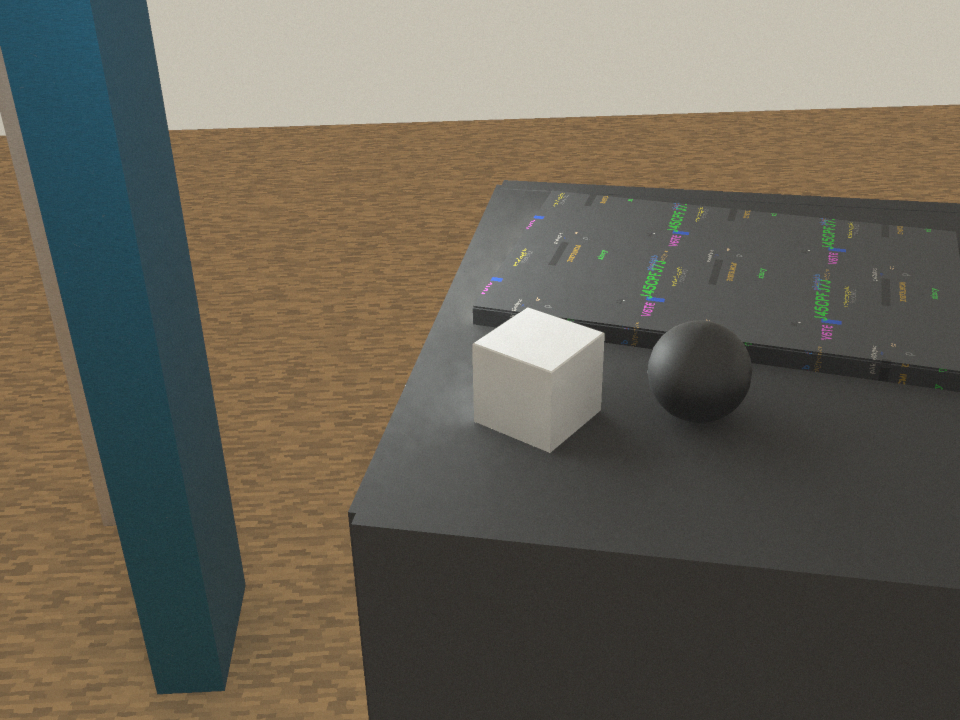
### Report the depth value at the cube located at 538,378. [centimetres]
42 cm.

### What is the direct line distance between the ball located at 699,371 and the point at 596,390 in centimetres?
Approximately 5 cm.

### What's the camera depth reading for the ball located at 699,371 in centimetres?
It's 43 cm away.

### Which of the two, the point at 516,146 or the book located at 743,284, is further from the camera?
I think the point at 516,146.

